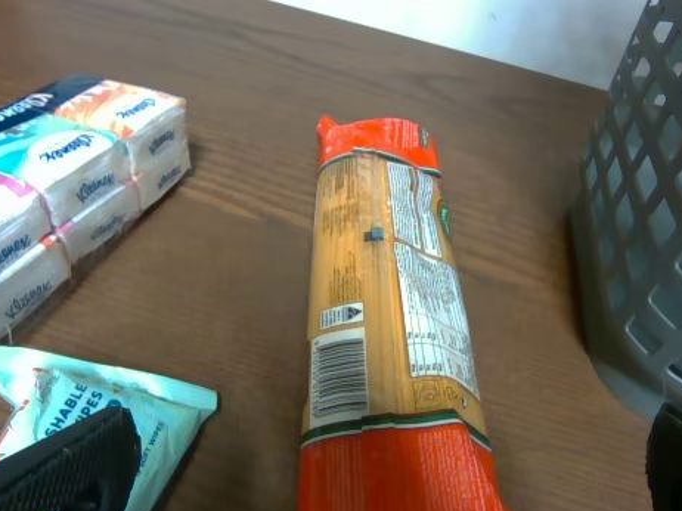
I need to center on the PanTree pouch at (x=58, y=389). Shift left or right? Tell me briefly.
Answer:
Left.
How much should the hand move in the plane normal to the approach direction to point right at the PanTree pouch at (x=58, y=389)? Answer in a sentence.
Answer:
To center the PanTree pouch at (x=58, y=389) on the tool axis, the gripper moves 10.6 cm left and 3.9 cm down.
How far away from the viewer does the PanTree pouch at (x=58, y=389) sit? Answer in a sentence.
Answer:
The camera is 16.5 cm from the PanTree pouch at (x=58, y=389).
